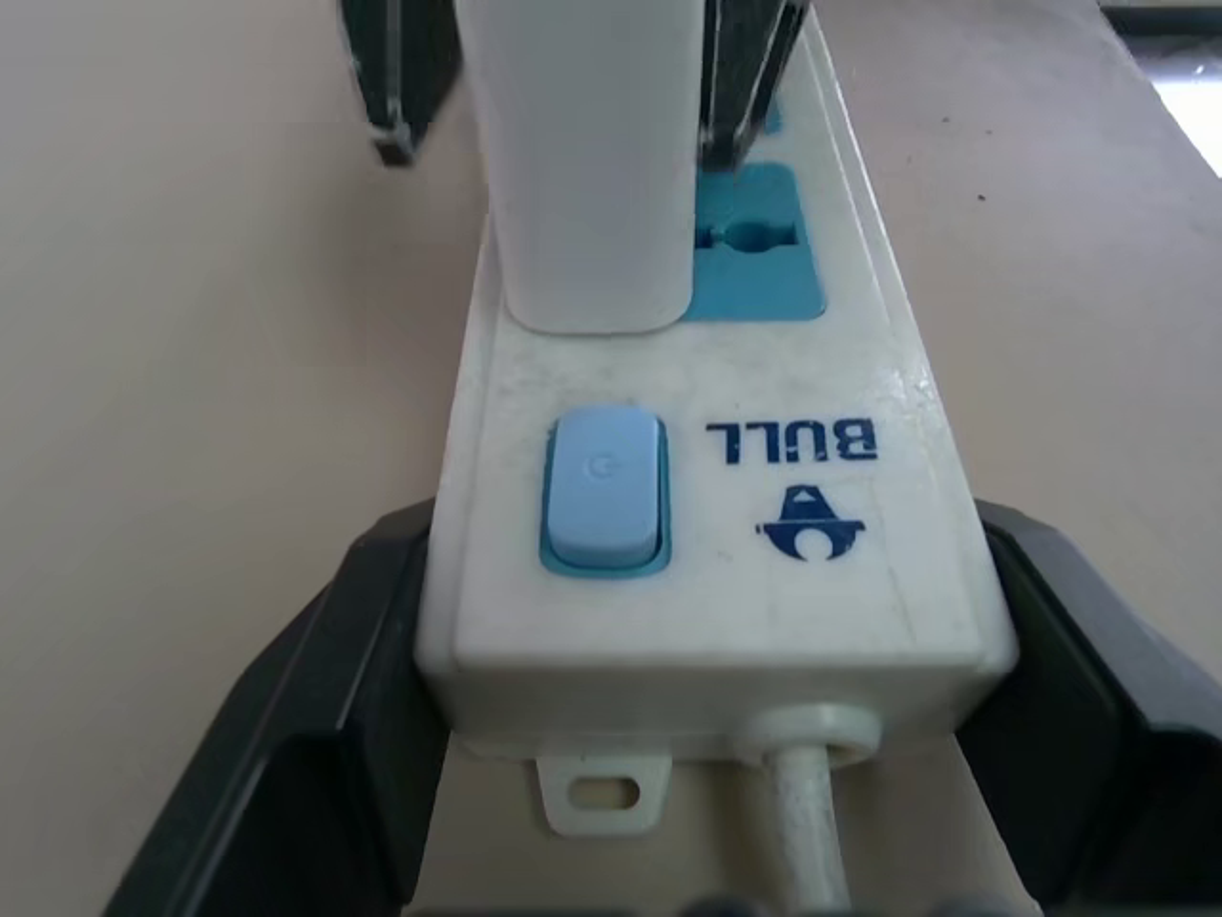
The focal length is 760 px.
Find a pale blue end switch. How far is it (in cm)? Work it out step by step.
Pixel: (604, 488)
Opposite edges: (548, 488), (659, 488)
Size in pixels = 659 - 548 = 111 px
Real size ≈ 1.1 cm
Distance from the camera = focal length × real size / size in pixels = 760 × 1.1 / 111 = 7.5 cm
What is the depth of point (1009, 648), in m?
0.069
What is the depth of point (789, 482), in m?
0.079
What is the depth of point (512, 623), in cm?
6.9
